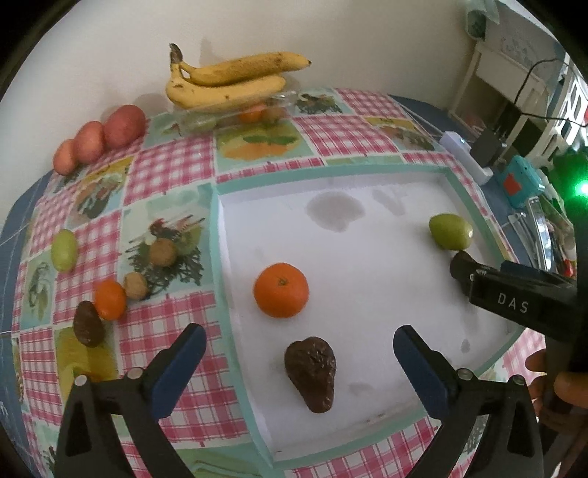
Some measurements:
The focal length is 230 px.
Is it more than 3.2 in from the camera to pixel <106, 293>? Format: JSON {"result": true}
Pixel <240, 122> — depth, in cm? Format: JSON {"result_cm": 27.5}
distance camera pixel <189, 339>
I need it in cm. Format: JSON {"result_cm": 8.7}
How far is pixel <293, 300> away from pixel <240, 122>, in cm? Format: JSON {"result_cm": 27.1}
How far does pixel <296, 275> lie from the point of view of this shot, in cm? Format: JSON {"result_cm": 15.3}
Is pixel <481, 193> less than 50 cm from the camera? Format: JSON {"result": true}
